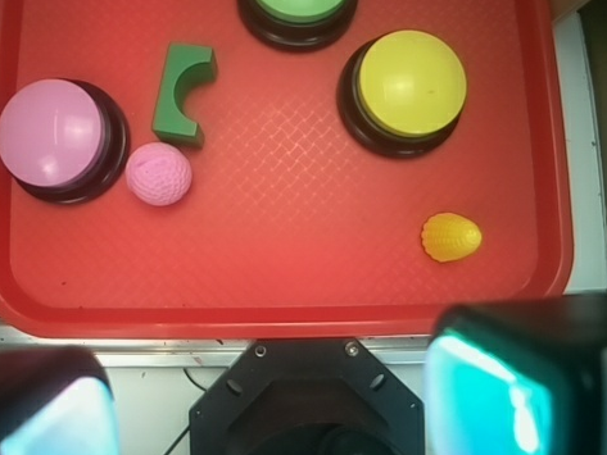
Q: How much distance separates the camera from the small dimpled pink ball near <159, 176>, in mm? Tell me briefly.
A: 252 mm.
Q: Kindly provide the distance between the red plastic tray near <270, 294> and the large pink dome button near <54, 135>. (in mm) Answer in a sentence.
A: I get 172 mm.
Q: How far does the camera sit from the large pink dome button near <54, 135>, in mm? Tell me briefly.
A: Approximately 250 mm.
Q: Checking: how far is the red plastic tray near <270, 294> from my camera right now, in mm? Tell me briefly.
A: Depth: 287 mm.
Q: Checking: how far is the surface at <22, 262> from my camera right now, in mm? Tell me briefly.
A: Around 274 mm.
